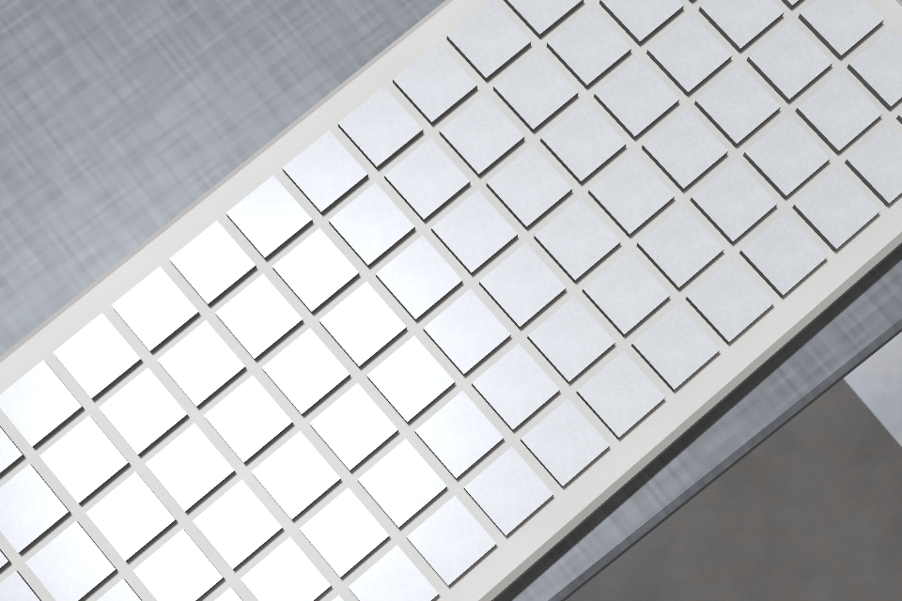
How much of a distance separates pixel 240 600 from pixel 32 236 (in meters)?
0.117

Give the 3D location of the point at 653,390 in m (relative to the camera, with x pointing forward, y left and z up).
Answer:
(0.467, -0.052, -0.023)

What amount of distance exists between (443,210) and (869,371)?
68.8 centimetres

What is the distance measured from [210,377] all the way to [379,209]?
0.062m

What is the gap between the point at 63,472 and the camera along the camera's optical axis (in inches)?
18.19

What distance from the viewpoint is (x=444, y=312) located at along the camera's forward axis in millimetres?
472

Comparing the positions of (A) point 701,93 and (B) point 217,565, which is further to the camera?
(A) point 701,93

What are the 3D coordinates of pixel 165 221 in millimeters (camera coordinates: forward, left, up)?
(496, 77, 21)

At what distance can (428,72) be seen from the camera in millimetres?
488

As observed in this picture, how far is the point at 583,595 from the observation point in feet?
3.554

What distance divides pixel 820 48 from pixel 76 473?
0.226 metres

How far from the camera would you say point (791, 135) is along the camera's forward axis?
484mm

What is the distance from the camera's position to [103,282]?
477 mm

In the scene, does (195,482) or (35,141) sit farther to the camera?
(35,141)

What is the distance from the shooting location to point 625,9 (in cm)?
49.2

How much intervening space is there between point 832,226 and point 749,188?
0.024 meters

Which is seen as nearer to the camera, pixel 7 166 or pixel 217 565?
pixel 217 565

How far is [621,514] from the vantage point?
1.563 ft

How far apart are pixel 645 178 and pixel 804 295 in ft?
0.168

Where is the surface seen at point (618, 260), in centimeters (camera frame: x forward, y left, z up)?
(47.5, -4.3, 1.0)

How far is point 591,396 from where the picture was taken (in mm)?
467
